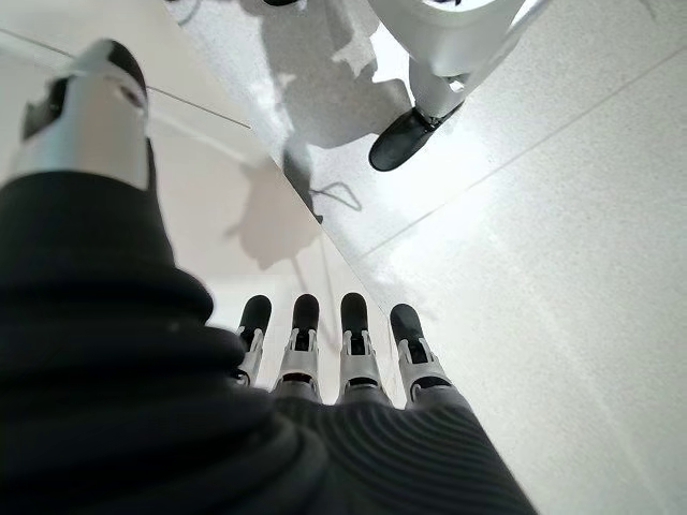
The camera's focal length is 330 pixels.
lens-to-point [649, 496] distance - 0.602 m
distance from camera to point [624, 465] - 0.606 m
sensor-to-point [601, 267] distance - 0.591 m
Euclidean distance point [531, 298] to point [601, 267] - 0.122 m
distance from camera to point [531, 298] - 0.607 m
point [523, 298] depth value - 0.609 m
